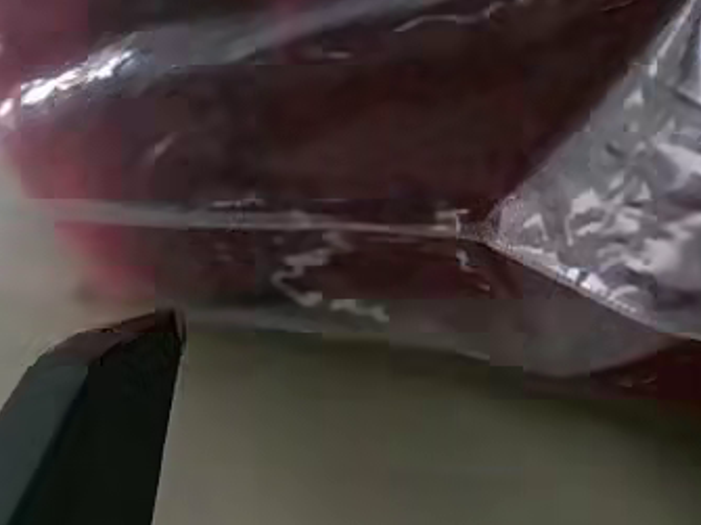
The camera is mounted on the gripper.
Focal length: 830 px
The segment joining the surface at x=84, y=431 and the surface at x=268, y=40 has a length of 0.048 meters.
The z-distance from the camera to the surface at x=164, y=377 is 0.095 meters.
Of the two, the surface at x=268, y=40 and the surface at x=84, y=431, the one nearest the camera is the surface at x=84, y=431.
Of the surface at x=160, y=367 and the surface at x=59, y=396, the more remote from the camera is the surface at x=160, y=367.
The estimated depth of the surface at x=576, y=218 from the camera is 0.085 meters.
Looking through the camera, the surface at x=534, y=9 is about 0.083 meters away.
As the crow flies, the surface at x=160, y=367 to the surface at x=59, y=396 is 0.021 meters.
